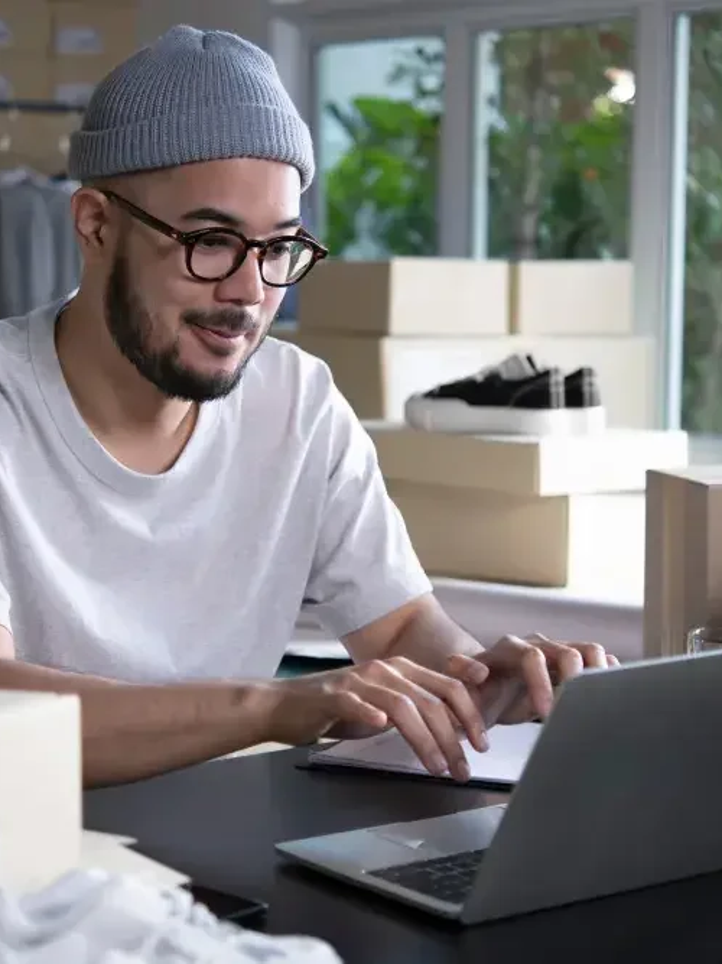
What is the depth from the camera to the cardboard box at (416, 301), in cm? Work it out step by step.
Opposite edges: (298, 297), (509, 295)
Physical span across the line of sight: about 36.6 cm
Apparent span = sqrt((509 - 298)^2 + (297 - 295)^2) = 211 px
Focal length: about 1850 px
Distance = focal length * physical span / apparent span = 1850 * 36.6 / 211 = 320.9 cm
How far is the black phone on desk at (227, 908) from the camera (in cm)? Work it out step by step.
Opposite edges: (188, 889), (267, 914)
Physical span across the line of sight: about 5.1 cm
Apparent span = sqrt((267 - 188)^2 + (914 - 889)^2) = 83 px
Distance = focal length * physical span / apparent span = 1850 * 5.1 / 83 = 113.7 cm
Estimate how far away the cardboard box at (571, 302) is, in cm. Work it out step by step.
Opposite edges: (510, 298), (634, 298)
Physical span across the line of sight: about 22.3 cm
Apparent span = 634 - 510 = 124 px
Distance = focal length * physical span / apparent span = 1850 * 22.3 / 124 = 332.7 cm
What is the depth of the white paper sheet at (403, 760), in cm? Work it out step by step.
Opposite edges: (308, 765), (532, 750)
Physical span across the line of sight: about 19.2 cm
Apparent span = sqrt((532 - 308)^2 + (765 - 750)^2) = 225 px
Distance = focal length * physical span / apparent span = 1850 * 19.2 / 225 = 157.9 cm
